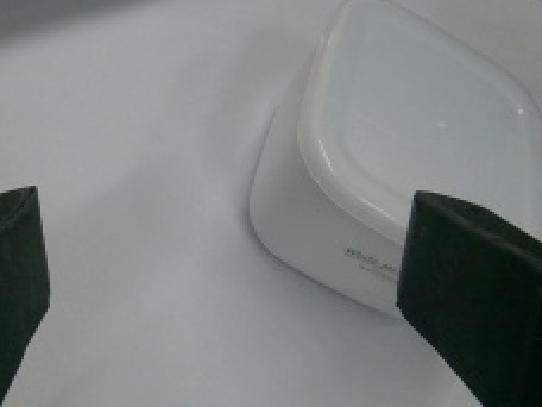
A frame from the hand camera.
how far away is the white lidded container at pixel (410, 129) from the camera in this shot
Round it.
21cm

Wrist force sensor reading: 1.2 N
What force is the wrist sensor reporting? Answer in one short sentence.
The wrist sensor is reporting a force of 1.2 N.

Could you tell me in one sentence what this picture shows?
A white container with rounded corners and a lid sits on a pale surface, with two dark gripper fingers at the edges of the view.

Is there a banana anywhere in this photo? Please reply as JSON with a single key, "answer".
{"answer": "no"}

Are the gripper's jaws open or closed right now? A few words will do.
The jaws are open.

